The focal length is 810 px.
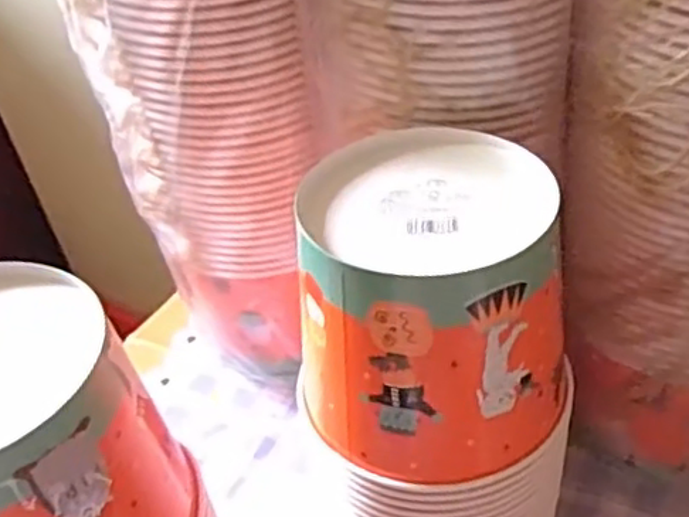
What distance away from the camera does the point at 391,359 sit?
0.389 meters

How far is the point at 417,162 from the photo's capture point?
0.454m

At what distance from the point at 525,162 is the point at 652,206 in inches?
3.01

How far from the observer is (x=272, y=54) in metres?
0.528

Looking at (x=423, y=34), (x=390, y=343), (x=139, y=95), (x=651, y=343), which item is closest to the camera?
(x=390, y=343)

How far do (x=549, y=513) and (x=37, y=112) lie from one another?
935 millimetres

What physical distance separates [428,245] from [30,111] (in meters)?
0.923

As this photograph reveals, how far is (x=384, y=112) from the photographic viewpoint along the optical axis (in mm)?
486

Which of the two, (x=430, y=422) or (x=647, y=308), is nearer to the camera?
(x=430, y=422)

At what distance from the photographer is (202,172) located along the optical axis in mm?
578

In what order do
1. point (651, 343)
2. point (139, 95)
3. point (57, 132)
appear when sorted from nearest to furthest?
point (651, 343)
point (139, 95)
point (57, 132)

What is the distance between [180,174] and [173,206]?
0.108 feet

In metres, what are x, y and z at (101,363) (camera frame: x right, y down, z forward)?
(-0.108, 0.048, 0.375)

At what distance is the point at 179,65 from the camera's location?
0.527 metres

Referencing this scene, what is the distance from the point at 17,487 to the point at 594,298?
1.152 feet

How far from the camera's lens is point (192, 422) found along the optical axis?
70.3cm

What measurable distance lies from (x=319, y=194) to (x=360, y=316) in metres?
0.076

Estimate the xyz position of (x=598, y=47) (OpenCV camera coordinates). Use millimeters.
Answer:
(137, -113, 431)

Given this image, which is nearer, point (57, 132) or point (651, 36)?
point (651, 36)

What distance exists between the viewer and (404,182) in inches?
17.36

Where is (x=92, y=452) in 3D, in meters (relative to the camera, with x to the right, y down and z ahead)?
(-0.111, 0.087, 0.369)

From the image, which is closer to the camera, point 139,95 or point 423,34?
point 423,34

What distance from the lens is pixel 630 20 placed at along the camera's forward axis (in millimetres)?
404
